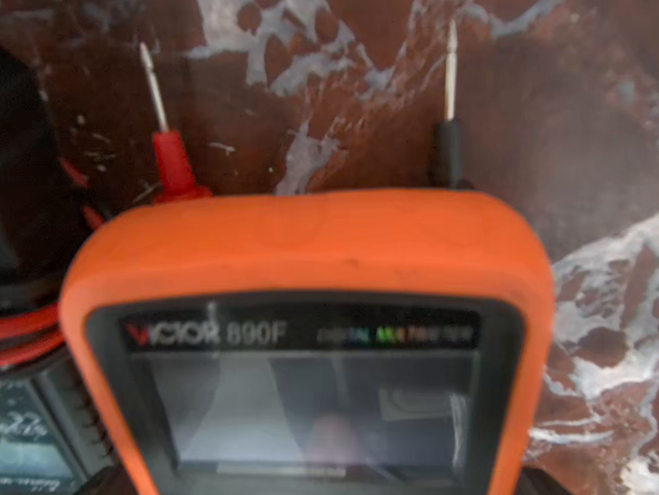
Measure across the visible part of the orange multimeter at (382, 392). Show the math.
Actual size: about 7.6 cm
Edges: (92, 398), (539, 390)
Apparent size = sqrt((539 - 92)^2 + (398 - 390)^2) = 447 px
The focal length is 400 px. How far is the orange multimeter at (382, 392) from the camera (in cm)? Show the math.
Distance = focal length * actual size / apparent size = 400 * 7.6 / 447 = 6.8 cm
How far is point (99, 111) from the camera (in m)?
0.091
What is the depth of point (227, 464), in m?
0.078
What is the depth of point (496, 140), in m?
0.087
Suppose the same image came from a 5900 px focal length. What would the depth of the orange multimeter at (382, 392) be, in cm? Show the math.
Distance = focal length * actual size / apparent size = 5900 * 7.6 / 447 = 100.3 cm
